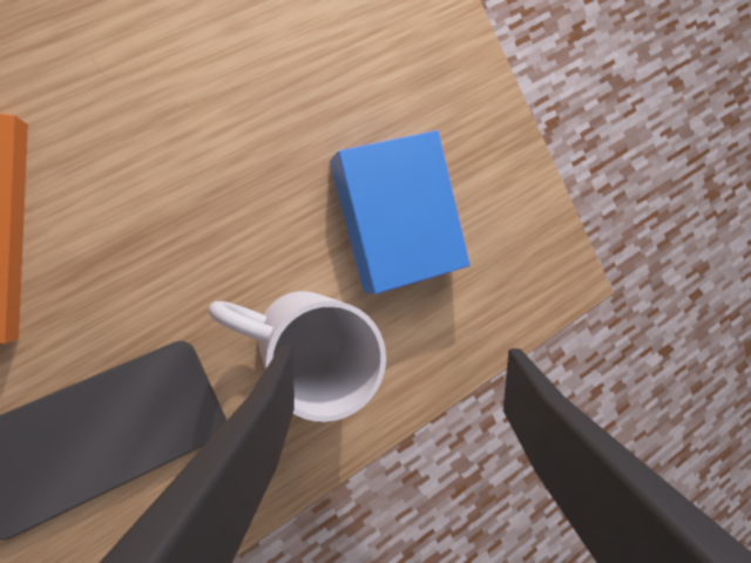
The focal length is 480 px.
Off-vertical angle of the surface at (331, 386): 0°
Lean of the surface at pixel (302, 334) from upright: 90°
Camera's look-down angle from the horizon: 74°
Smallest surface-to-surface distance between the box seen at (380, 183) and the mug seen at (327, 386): 2.5 centimeters
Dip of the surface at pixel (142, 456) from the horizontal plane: 0°
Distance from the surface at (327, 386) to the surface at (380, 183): 14.7 centimeters
